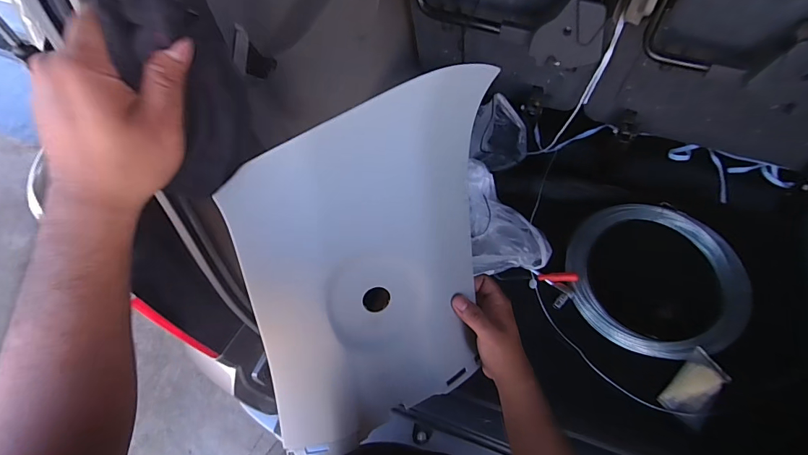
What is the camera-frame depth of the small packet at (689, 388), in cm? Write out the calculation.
Edge pixels: (717, 364), (675, 417)
Physical span across the line of sight ≈ 15.2 cm
Span in pixels = √((717 − 675)² + (417 − 364)²) = 68 px
Focal length ≈ 400 px
Depth = focal length × physical span / span in pixels = 400 × 15.2 / 68 = 89.4 cm
